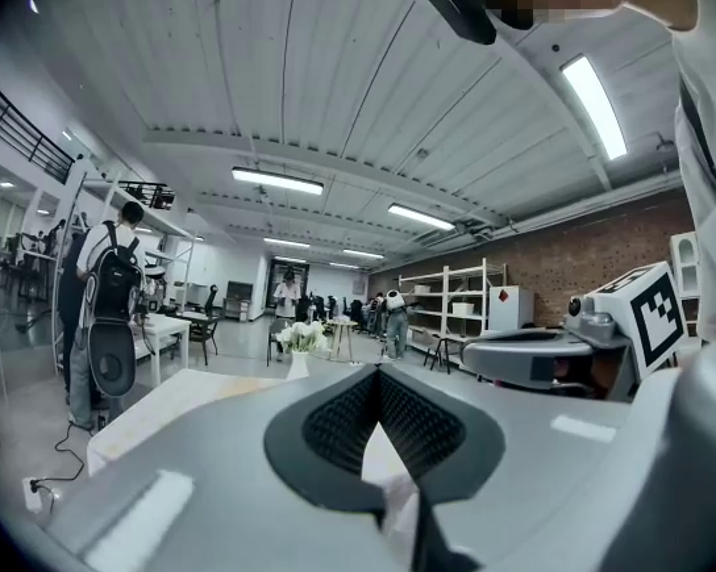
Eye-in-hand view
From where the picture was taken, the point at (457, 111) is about 1.26 m away.
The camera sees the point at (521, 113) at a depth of 1.04 m.
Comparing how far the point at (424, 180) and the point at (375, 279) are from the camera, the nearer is the point at (424, 180).
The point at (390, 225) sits 4.23 m from the camera.
